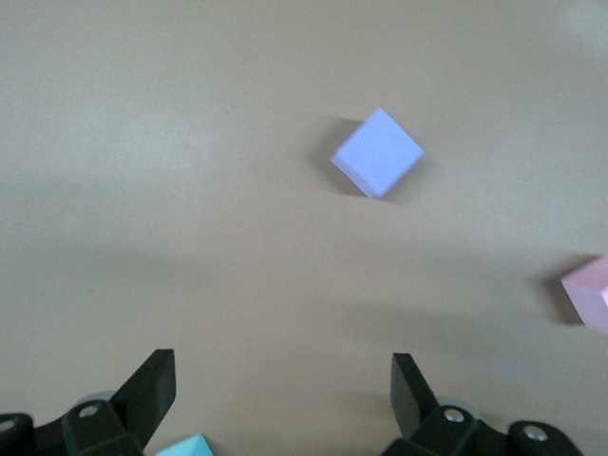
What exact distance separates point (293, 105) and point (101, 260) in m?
0.280

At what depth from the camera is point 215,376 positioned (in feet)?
1.421

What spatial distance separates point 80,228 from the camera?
416 mm

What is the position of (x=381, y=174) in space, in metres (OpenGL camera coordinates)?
(0.071, 0.055, -0.349)

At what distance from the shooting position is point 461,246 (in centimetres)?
42.0

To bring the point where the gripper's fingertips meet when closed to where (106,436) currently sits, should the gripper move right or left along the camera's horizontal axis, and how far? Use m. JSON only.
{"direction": "left", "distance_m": 0.044}

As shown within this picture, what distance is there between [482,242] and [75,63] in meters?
0.495

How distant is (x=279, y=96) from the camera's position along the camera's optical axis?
1.322 ft

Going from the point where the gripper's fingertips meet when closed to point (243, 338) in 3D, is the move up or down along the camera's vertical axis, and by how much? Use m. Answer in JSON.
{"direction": "down", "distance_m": 0.062}

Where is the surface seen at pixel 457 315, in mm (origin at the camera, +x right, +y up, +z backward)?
(175, -98, -427)

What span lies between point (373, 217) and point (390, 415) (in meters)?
0.239

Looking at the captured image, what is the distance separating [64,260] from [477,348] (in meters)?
0.491

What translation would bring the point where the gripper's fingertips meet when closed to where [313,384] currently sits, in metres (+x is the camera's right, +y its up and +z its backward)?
(0.019, -0.118, -0.270)

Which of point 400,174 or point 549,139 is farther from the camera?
point 549,139

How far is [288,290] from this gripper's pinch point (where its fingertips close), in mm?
260

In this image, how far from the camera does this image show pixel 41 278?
421mm

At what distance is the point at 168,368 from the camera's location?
0.145m

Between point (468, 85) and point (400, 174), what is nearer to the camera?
point (400, 174)

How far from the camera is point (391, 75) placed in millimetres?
402

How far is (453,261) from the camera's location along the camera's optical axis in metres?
0.421

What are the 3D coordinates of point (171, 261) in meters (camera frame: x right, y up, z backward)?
(-0.155, -0.034, -0.420)

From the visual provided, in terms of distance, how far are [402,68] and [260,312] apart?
315 millimetres

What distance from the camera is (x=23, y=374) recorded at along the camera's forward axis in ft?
1.416

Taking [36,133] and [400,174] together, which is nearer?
[400,174]

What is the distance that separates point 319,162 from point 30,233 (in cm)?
33.8
